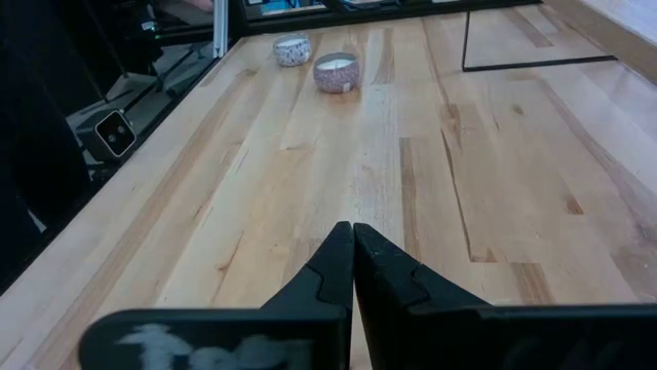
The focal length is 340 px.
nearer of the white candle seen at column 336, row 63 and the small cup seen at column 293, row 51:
the white candle
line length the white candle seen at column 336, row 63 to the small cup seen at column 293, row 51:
119 millimeters
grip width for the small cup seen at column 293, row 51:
60 millimeters
